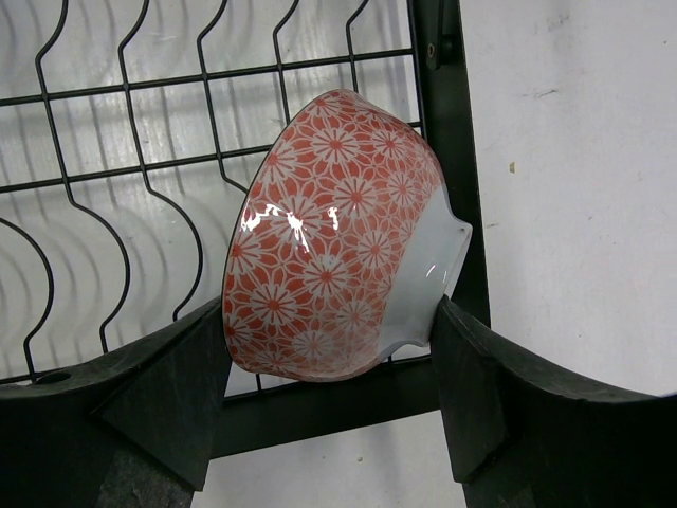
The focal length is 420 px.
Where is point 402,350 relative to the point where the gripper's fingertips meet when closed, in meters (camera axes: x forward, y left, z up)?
(0.090, -0.037, -0.039)

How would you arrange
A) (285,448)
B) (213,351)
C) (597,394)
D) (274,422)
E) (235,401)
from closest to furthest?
1. (597,394)
2. (213,351)
3. (274,422)
4. (235,401)
5. (285,448)

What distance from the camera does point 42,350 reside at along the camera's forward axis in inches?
8.71

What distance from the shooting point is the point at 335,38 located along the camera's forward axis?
8.69 inches

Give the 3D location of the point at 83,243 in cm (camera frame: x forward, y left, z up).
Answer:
(21.8, 14.0, 0.4)

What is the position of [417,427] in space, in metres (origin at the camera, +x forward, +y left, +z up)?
(0.259, -0.044, -0.110)

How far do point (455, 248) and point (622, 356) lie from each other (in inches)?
8.60

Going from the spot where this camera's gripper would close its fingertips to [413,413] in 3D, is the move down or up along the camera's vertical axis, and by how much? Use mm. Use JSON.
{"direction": "down", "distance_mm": 52}

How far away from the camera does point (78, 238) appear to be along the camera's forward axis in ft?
0.71

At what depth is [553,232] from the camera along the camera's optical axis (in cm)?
25.5

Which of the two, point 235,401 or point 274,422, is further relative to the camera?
point 235,401

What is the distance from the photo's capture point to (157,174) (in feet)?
0.71

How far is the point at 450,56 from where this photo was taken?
0.17m

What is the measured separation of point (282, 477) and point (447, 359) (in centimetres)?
18.3

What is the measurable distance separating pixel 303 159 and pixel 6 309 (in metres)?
0.20

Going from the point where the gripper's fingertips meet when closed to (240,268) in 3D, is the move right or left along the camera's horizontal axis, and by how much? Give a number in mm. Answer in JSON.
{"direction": "left", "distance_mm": 24}

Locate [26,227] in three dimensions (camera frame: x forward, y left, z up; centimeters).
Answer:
(21.3, 16.6, 1.3)

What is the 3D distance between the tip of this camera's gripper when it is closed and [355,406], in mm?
68

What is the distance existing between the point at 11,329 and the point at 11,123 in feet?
0.35

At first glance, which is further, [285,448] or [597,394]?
[285,448]

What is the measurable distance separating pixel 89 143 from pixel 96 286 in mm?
75

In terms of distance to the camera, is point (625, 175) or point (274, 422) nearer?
point (274, 422)

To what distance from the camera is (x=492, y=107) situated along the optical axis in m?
0.24

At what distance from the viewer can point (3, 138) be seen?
0.21 m

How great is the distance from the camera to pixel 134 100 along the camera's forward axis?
21.2cm

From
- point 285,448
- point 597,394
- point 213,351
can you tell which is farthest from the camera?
point 285,448

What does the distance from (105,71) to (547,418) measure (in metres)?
0.24
